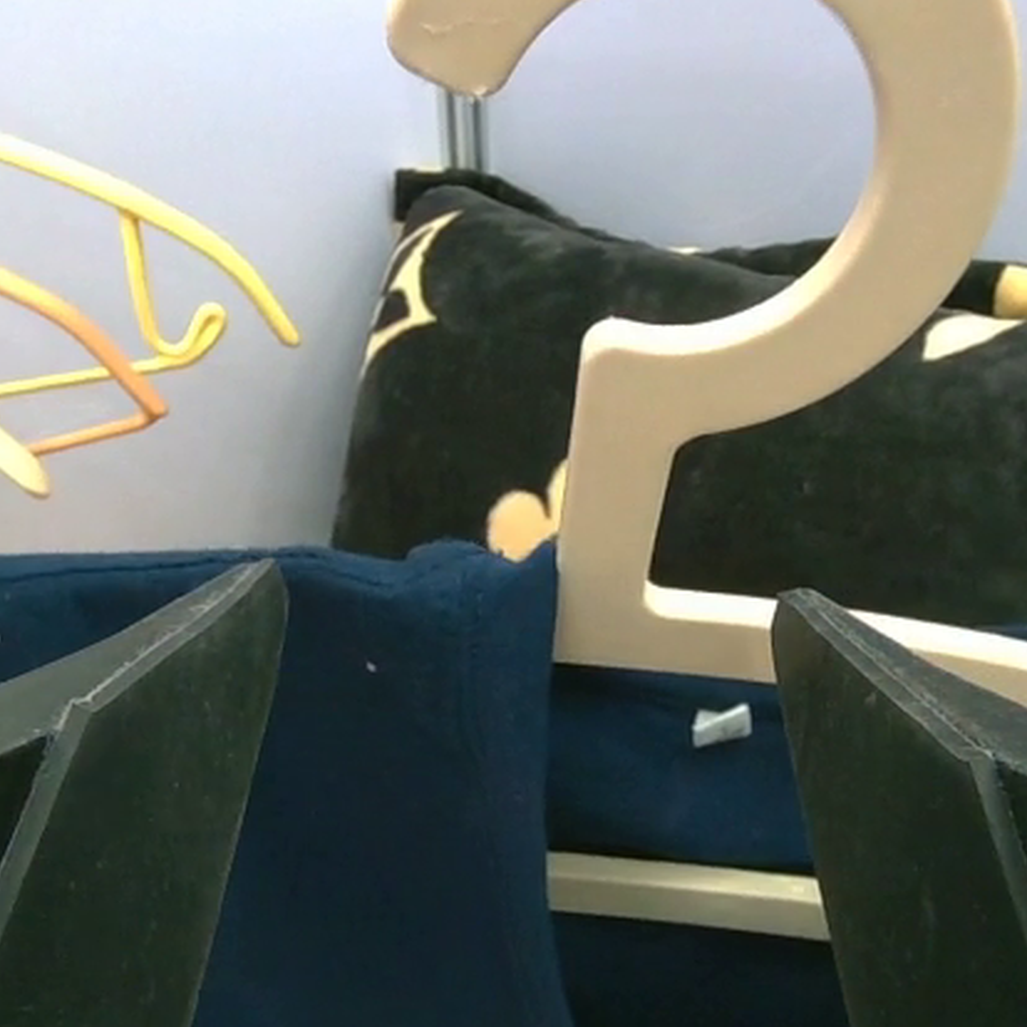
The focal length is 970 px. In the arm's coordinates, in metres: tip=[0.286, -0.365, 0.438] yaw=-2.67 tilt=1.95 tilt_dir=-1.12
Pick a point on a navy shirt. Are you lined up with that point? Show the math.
Navy shirt: pixel (393, 938)
Going straight down, the gripper lands at: (536, 799)
Gap right in the image ≈ -0.030 m
Gap up in the image ≈ 0.002 m
Image right, in the arm's axes = (cos(yaw), sin(yaw)) = (cos(-2.67), sin(-2.67)) = (-0.891, -0.454)
Image up, in the arm's axes = (-sin(yaw), cos(yaw)) = (0.454, -0.891)
Move = gap right · image right + gap up · image up = -0.030 · (-0.891, -0.454) + 0.002 · (0.454, -0.891) = (0.028, 0.012) m
Goal = tip + move = (0.286, -0.365) + (0.028, 0.012) = (0.314, -0.353) m
Length of the move = √(0.028² + 0.012²) = 0.030 m
Lined up (within 0.02 m)? 0.030 ≥ 0.02, so no
